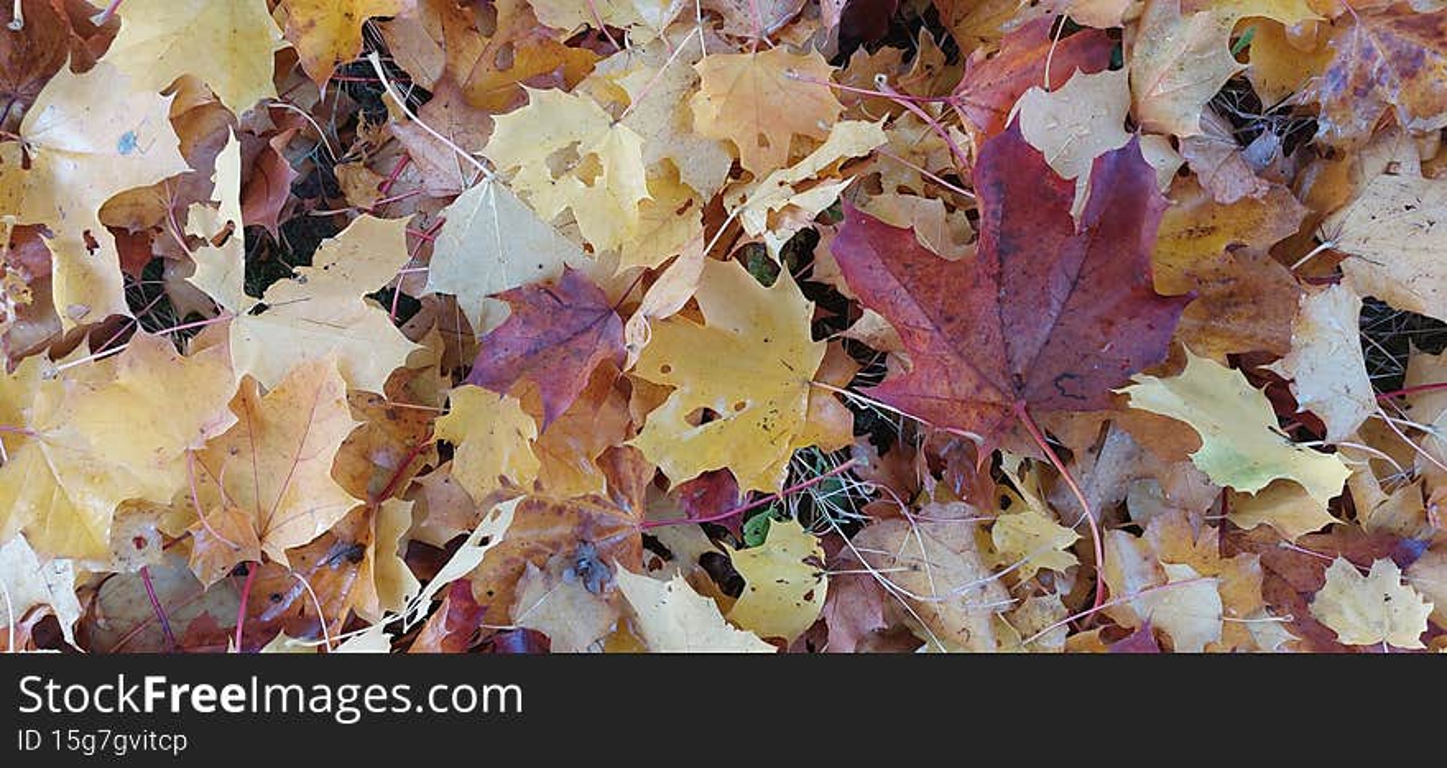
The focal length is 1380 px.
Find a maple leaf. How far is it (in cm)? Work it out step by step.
Pixel: (1020, 293)
Edge pixels: (869, 392), (1155, 234)
Span in the image = √((1155 − 869)² + (392 − 234)²) = 327 px
Actual span ≈ 14.1 cm
Distance from the camera = focal length × actual span / span in the image = 1380 × 14.1 / 327 = 59.5 cm
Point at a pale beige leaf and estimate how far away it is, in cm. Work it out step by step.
Pixel: (1372, 606)
Edge pixels: (1321, 589), (1426, 624)
Span in the image = √((1426 − 1321)² + (624 − 589)²) = 111 px
Actual span ≈ 5.2 cm
Distance from the camera = focal length × actual span / span in the image = 1380 × 5.2 / 111 = 64.6 cm
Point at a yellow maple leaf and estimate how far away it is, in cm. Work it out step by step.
Pixel: (1235, 430)
Edge pixels: (1137, 375), (1337, 494)
Span in the image = √((1337 − 1137)² + (494 − 375)²) = 233 px
Actual span ≈ 10.3 cm
Distance from the camera = focal length × actual span / span in the image = 1380 × 10.3 / 233 = 61.0 cm
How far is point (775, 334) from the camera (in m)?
0.630
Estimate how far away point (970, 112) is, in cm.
64.6
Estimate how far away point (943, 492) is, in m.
0.679
